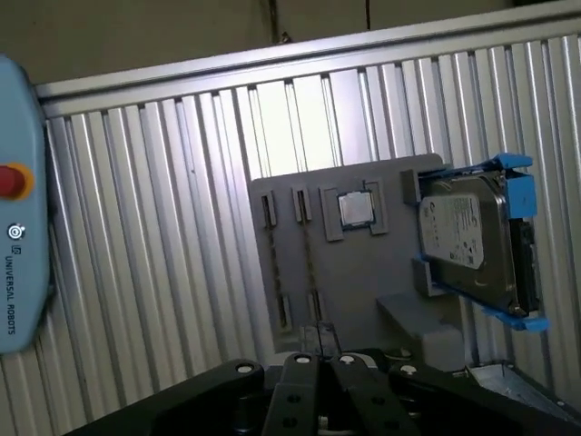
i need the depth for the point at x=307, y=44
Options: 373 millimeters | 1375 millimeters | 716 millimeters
373 millimeters

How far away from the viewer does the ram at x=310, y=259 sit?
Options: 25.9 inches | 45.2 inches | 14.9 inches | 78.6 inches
14.9 inches

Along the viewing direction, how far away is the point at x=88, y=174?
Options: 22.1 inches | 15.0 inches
15.0 inches

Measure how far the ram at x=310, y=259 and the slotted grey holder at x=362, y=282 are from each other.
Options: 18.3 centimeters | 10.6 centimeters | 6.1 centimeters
6.1 centimeters

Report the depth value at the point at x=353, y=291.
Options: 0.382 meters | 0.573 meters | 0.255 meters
0.382 meters

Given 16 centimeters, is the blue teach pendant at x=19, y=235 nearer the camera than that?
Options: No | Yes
No

